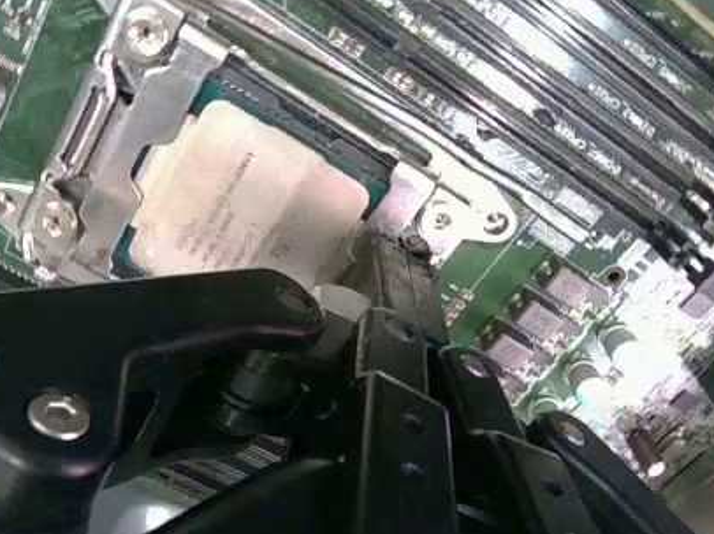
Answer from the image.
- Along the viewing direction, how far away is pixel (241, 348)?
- 10.2 cm
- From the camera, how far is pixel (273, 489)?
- 7.8 cm
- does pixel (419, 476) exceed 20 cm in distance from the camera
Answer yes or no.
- No
